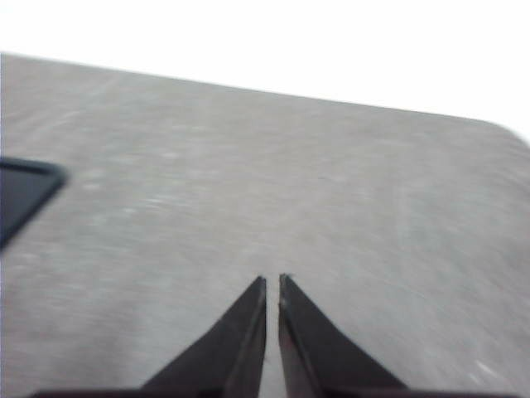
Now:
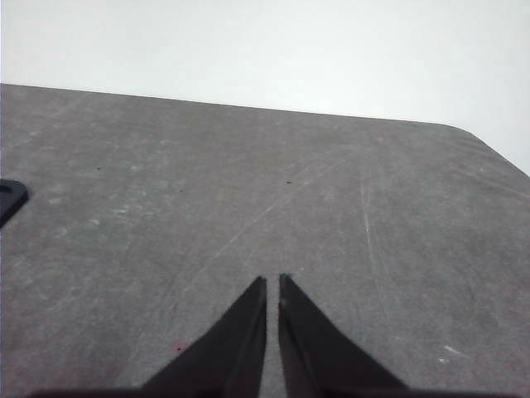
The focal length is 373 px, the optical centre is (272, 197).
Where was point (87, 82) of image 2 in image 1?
[125, 62]
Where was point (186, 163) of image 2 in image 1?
[220, 152]
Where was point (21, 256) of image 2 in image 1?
[59, 241]
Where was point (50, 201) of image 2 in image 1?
[85, 186]
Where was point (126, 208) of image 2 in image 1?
[160, 198]
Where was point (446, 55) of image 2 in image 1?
[497, 47]
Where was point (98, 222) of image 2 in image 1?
[132, 211]
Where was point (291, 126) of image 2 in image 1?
[326, 116]
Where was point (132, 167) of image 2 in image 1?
[167, 154]
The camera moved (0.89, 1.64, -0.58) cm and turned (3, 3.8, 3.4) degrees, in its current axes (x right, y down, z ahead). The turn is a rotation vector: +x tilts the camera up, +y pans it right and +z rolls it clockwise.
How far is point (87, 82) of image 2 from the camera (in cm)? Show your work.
In image 1: (125, 62)
Lens distortion: small
Without the rotation = (125, 62) rotated by (-3, -3.8, -3.4) degrees = (91, 90)
Parallax in y = 90 - 82 = 8 px, too small to triangulate
Estimated depth: about 67.3 cm
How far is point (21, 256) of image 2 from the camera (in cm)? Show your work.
In image 1: (59, 241)
Lens distortion: small
Without the rotation = (59, 241) rotated by (-3, -3.8, -3.4) degrees = (27, 277)
Parallax in y = 277 - 256 = 21 px
Pixels from centre = 277 - 197 = 80 px
Depth = (focal length * move down - pixels from centre * move ahead) / parallax = (373 * 1.64 - 80 * (-0.58)) / 21 = (611.72 - (-46.4)) / 21 = 658.12 / 21 = 31.3 cm
